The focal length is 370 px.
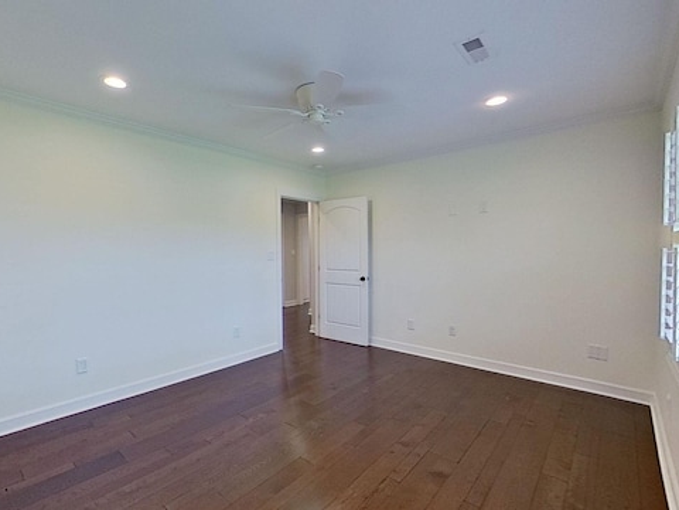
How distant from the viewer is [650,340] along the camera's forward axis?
329 cm

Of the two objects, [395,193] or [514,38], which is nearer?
[514,38]

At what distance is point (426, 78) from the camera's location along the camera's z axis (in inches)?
100

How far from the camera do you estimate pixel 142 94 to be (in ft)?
8.64

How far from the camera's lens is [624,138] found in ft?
10.9

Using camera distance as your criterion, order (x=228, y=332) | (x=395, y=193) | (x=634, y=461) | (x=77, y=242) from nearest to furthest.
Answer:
(x=634, y=461) < (x=77, y=242) < (x=228, y=332) < (x=395, y=193)

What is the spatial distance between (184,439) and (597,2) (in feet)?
11.4

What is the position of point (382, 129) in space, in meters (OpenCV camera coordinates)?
(0.40, -1.20, 3.57)

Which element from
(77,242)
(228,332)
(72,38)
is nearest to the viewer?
(72,38)

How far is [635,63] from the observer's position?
2.47 meters

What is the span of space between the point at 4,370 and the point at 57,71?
212 centimetres

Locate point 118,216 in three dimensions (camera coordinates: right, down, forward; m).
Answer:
(-1.98, -0.35, 3.14)

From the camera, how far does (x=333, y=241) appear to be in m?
5.28

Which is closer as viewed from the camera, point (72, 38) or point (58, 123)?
point (72, 38)

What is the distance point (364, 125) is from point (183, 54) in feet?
5.71

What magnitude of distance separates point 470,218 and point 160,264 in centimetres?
330

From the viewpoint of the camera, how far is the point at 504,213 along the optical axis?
13.1 ft

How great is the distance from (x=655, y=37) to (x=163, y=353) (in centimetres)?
426

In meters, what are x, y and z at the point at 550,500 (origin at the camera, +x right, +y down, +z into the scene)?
(1.11, 1.30, 2.03)

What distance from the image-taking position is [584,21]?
199 cm

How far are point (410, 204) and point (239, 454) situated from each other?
3.36 m

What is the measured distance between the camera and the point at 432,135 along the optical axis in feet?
12.5
